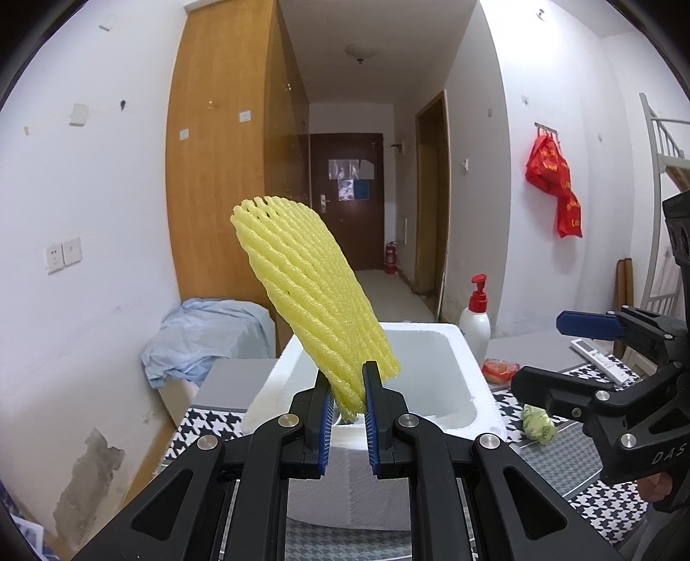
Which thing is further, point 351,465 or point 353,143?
point 353,143

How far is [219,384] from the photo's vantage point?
427 millimetres

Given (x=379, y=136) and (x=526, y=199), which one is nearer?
(x=526, y=199)

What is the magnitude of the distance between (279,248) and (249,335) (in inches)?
45.03

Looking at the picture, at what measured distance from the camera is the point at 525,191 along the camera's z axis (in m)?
1.113

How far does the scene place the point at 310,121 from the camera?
3.150 m

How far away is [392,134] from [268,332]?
3376mm

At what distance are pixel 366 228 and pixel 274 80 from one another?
273.8 cm

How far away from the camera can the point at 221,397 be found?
15.67 inches

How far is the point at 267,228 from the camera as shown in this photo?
0.115m

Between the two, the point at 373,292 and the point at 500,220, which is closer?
the point at 500,220

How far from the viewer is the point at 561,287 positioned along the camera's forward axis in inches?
52.02

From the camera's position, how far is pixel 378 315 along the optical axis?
8.134 feet

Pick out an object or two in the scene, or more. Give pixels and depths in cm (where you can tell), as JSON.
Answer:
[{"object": "small green wad", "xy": [537, 425], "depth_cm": 26.0}, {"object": "yellow foam net", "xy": [308, 298]}, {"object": "red packet", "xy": [500, 369], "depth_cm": 40.8}]

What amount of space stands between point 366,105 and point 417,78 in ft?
4.020

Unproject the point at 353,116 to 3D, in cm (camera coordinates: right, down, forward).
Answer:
(8.9, -263.1, 315.5)

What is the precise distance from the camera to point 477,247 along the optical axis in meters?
1.571

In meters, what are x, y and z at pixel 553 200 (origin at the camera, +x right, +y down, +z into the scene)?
(1.211, -0.581, 1.123)
